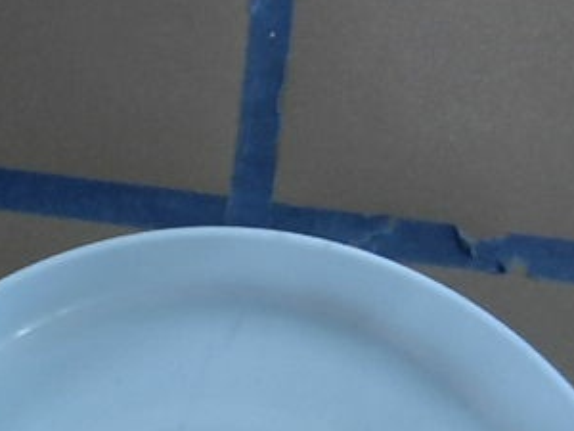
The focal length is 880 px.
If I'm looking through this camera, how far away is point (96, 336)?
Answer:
0.19 meters
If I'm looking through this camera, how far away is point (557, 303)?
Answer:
0.21 meters
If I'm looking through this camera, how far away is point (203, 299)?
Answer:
0.19 meters
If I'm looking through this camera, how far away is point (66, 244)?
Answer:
0.21 meters
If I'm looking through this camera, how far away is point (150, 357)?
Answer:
0.20 meters
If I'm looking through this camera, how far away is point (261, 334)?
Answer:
0.20 meters
